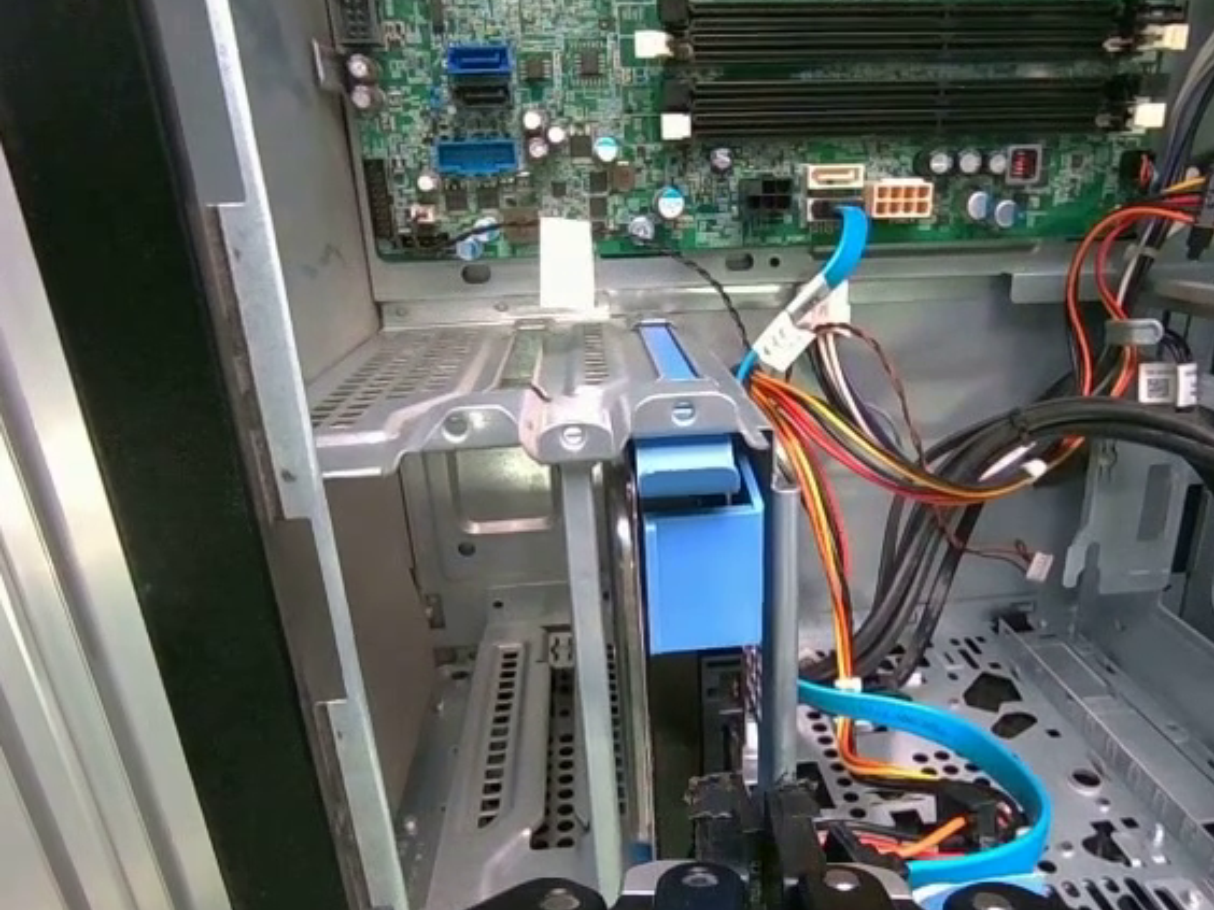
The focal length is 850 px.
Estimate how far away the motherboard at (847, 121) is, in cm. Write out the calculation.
Actual size: about 24.2 cm
Edge pixels: (351, 121), (1159, 121)
Size in the image = 1159 - 351 = 808 px
Distance = focal length * actual size / size in the image = 850 * 24.2 / 808 = 25.5 cm
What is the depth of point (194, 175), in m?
0.11
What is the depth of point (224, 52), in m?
0.11
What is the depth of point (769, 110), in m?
0.26
